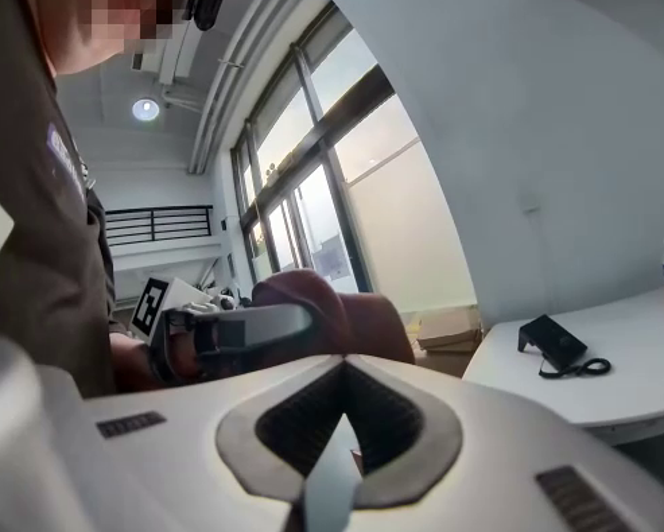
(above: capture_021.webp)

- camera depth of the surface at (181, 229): 3.79 m.
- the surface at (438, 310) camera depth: 1.36 m.
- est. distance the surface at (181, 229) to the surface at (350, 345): 4.96 m.
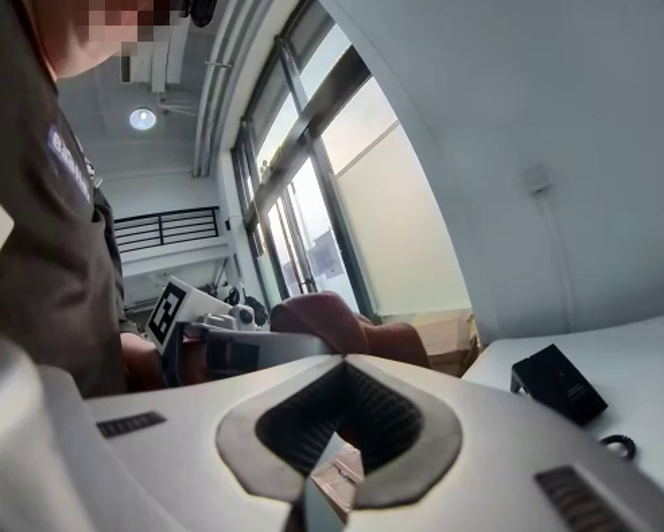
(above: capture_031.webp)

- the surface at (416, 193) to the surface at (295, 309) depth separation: 0.96 m.
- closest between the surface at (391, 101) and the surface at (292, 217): The surface at (391, 101).
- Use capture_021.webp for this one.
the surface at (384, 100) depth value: 1.35 m.
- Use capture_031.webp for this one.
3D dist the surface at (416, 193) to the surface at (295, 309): 1.20 m.
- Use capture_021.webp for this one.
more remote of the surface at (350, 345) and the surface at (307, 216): The surface at (307, 216).
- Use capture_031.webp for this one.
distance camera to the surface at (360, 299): 1.63 m.
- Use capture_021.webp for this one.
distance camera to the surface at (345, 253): 1.90 m.
